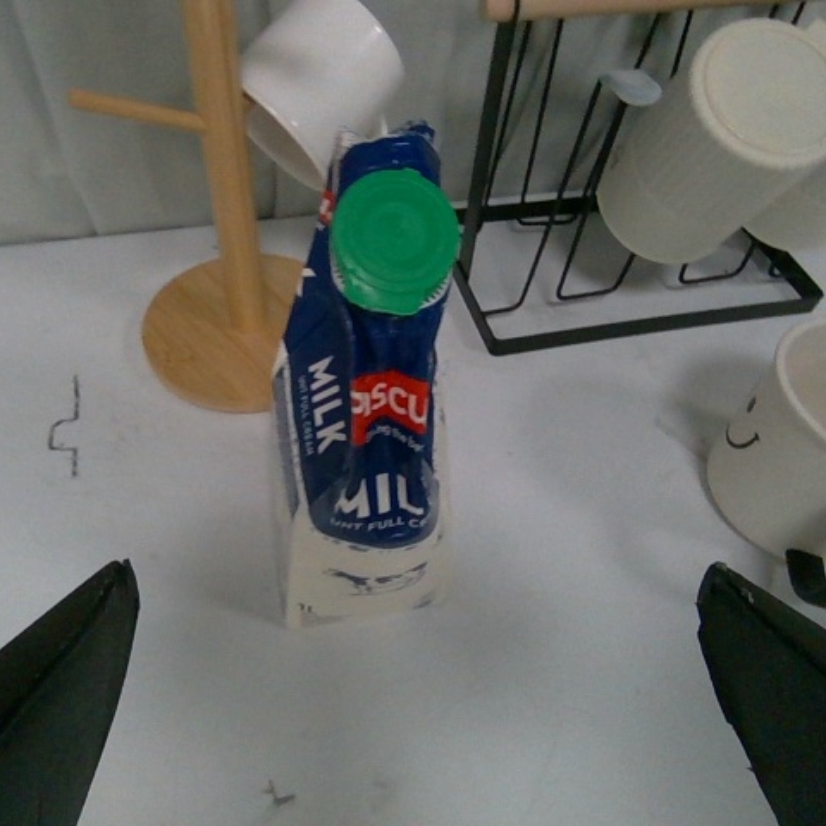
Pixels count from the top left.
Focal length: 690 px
Q: Which way must the milk carton at 363,515 move to reach the cup, left or right?
A: right
Q: From the cup at 799,468 to the white mug at 758,110: what is the 3D move in camera-relative left/right, up/down and forward/back? No need to be exact.
A: left 14 mm, then up 155 mm, then forward 6 mm
Q: Across the image, toward the white mug, which way does the wooden mug tree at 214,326 need to go? Left or right?
A: right
Q: Which way does the milk carton at 363,515 need to move relative to the camera to reach the wooden mug tree, farther or closer?
A: farther
